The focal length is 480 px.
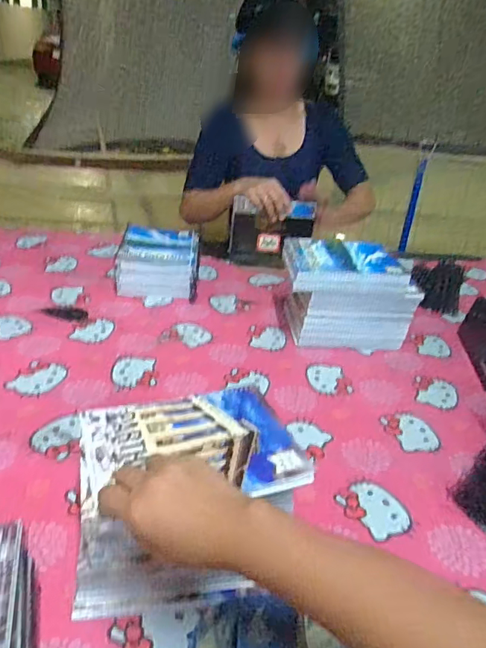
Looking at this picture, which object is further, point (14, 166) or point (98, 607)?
point (14, 166)

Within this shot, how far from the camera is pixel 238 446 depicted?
486mm

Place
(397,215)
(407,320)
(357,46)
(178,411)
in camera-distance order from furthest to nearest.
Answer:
(397,215)
(357,46)
(407,320)
(178,411)

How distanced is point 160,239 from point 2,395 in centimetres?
50.1

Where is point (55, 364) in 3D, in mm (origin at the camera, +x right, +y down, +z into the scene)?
(-300, 65, 763)

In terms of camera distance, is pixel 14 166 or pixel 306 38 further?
pixel 14 166

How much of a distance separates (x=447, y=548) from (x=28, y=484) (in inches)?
19.20

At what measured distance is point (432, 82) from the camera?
1.708 metres

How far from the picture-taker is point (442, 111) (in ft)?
5.758

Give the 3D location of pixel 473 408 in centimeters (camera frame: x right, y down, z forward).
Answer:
(37.0, 13.5, 76.3)

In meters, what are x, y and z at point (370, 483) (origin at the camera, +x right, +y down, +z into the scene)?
(0.163, 0.204, 0.608)

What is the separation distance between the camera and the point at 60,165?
1.815 m

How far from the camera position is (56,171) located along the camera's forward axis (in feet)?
5.999

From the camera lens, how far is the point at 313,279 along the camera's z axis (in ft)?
2.649

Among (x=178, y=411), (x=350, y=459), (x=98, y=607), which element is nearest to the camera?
(x=98, y=607)

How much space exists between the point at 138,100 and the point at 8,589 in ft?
5.680

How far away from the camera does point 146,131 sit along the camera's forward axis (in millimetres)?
1771

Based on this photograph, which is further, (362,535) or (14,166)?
(14,166)

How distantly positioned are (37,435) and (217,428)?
274mm

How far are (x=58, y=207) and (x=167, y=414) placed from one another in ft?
5.240

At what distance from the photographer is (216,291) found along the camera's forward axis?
3.421 ft

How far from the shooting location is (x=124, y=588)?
0.454m

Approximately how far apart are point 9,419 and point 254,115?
102.3cm
